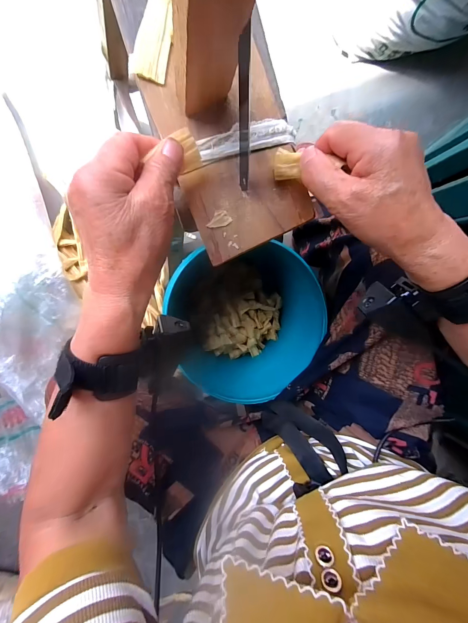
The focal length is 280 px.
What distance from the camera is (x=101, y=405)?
20.4 centimetres

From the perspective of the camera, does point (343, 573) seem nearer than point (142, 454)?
Yes

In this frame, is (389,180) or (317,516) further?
(317,516)

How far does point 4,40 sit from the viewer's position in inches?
53.00

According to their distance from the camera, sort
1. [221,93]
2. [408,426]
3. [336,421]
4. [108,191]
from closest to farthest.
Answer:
[108,191] → [221,93] → [408,426] → [336,421]

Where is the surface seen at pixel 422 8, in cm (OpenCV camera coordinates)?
(36.3, -58.5, 53.6)

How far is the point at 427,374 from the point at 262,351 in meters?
0.369

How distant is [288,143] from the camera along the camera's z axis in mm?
238

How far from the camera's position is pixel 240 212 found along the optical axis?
0.242 m

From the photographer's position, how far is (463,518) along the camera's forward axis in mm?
201

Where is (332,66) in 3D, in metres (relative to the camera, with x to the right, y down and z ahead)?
(0.231, -0.577, 0.655)

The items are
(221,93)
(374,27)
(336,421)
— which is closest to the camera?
(221,93)

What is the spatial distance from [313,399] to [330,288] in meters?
0.175

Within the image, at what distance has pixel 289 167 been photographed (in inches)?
8.90

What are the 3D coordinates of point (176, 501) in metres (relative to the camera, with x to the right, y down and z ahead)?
(-0.075, 0.251, 0.365)

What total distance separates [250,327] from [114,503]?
0.449 metres

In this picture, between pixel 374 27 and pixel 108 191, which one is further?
pixel 374 27

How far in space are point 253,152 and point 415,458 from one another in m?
0.398

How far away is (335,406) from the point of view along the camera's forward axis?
37.8cm

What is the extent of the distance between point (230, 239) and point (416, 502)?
0.269 m

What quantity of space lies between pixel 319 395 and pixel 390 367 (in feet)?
0.383

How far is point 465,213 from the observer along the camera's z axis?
1.292 ft

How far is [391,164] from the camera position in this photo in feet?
0.577
